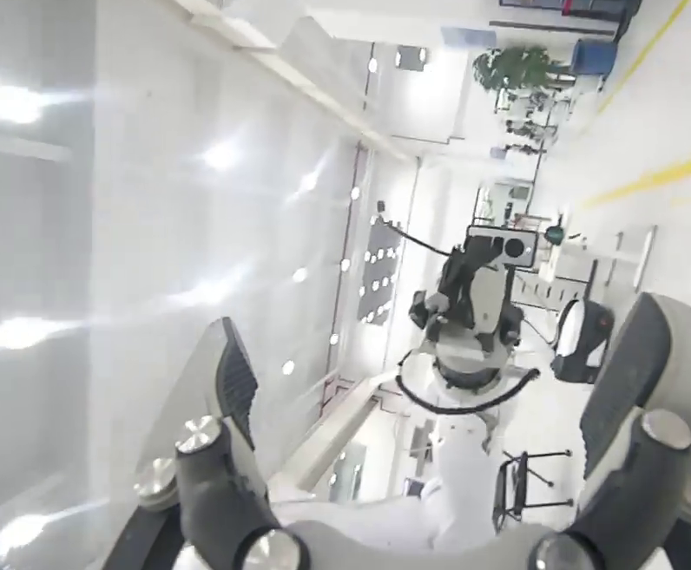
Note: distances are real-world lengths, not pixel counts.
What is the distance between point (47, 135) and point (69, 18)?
4.160 ft

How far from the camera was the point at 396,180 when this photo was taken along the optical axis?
7.426 metres

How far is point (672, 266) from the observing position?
1.874 metres

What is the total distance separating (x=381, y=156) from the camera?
24.832ft

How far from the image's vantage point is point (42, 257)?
4.962 meters

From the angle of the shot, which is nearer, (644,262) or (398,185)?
(644,262)

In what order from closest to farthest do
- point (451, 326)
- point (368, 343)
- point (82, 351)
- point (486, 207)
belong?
point (451, 326)
point (82, 351)
point (486, 207)
point (368, 343)

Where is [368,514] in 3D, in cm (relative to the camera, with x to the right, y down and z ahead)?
(4.0, 35.3, 58.8)

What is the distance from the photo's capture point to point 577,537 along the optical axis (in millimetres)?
56

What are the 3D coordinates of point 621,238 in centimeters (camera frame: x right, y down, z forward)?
(224.0, -38.5, 274.8)

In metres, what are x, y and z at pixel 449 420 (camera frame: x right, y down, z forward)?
(0.113, 0.145, 0.396)

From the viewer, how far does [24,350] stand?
502.7 centimetres

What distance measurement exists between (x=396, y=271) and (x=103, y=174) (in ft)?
15.017

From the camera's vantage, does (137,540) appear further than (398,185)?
No

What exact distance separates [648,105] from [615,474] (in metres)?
3.887

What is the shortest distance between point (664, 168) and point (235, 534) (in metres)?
3.150

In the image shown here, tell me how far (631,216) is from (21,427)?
6605 millimetres

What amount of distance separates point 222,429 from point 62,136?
5.972 m

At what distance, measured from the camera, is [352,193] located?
7938mm

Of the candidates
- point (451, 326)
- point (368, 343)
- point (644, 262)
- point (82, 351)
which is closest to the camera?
point (451, 326)

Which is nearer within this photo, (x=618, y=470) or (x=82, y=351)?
(x=618, y=470)

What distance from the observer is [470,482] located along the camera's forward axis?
47.0 cm

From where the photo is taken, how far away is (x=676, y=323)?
7.2cm
